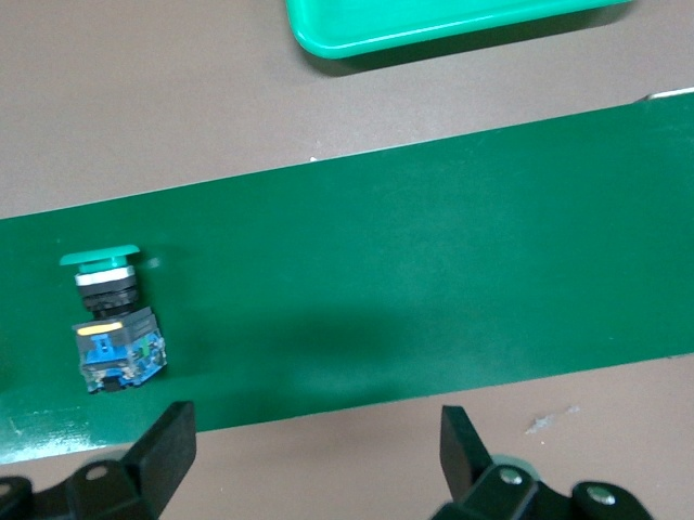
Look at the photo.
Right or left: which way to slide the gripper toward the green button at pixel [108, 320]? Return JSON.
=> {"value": "left"}
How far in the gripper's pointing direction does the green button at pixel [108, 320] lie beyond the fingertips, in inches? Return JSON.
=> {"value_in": 2.7}
